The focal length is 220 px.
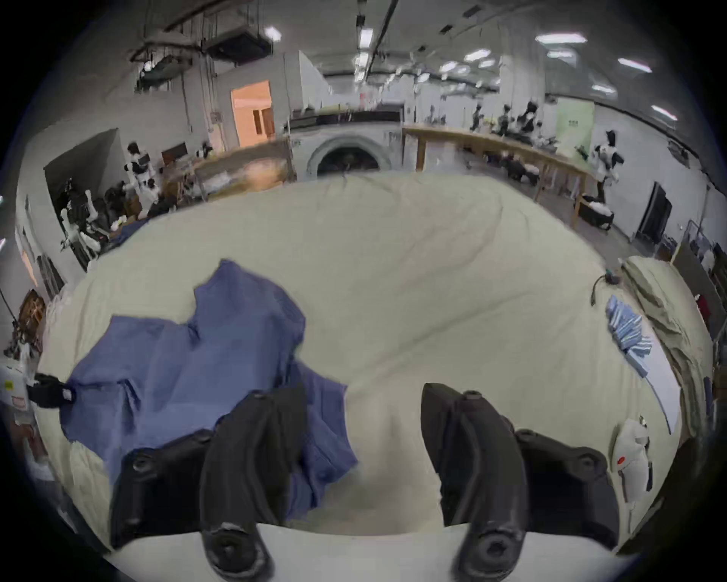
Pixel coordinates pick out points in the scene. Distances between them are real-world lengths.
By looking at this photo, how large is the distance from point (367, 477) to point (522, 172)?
4.21 metres

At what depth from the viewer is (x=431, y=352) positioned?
0.21 meters

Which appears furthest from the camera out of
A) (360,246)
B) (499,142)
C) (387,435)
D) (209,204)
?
(499,142)

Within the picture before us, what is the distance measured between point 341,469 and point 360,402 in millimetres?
64

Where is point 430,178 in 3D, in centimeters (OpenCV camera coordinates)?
(22.6, -38.1, 64.1)

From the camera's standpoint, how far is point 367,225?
0.40 meters

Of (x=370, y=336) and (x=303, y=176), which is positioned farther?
(x=303, y=176)

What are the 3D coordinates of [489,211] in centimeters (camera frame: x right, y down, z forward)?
(31.0, -19.7, 45.1)

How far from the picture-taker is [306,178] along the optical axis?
1074 mm

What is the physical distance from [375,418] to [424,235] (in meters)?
0.30

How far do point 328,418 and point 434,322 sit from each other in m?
0.15

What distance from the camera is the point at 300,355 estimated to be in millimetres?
214

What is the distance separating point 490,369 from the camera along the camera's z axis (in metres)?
0.19

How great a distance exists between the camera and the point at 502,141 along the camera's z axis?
881 millimetres

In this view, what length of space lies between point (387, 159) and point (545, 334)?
112.5 cm

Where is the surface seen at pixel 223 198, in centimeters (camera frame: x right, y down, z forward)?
(-56.3, -37.4, 70.2)

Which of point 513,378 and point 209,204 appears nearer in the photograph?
point 513,378

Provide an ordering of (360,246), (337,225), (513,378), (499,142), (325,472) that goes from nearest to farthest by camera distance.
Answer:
(325,472) → (513,378) → (360,246) → (337,225) → (499,142)

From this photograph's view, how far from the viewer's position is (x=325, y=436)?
5.72 inches

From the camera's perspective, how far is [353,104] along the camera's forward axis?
81.4cm

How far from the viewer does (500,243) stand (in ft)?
1.14

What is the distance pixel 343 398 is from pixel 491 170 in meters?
4.65
